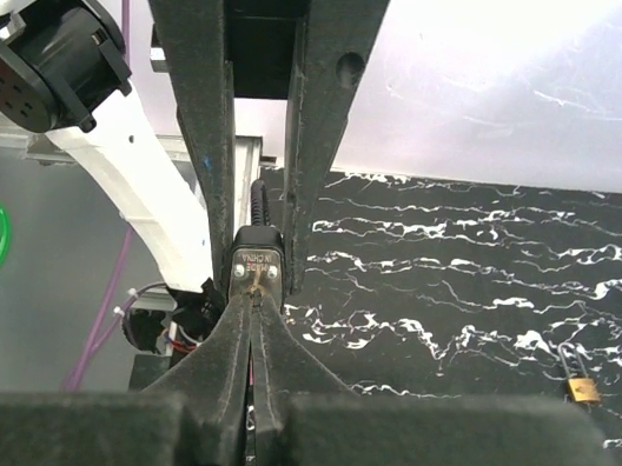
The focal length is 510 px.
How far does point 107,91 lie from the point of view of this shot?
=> 368 millimetres
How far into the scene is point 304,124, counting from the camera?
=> 151 millimetres
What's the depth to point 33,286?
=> 610 millimetres
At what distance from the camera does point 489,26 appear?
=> 644 millimetres
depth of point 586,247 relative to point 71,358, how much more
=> 194 millimetres
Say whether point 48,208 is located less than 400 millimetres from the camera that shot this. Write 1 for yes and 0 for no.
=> 0
